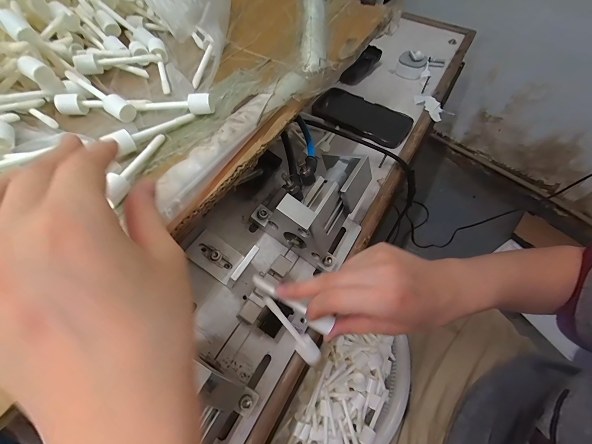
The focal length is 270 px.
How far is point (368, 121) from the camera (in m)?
0.475
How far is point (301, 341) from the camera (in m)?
0.260
